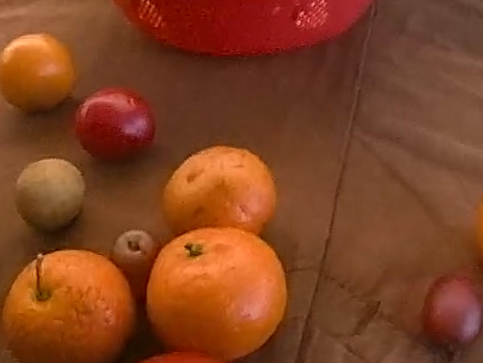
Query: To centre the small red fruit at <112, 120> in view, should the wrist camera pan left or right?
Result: Left.
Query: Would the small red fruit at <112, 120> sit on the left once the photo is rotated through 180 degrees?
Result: No.
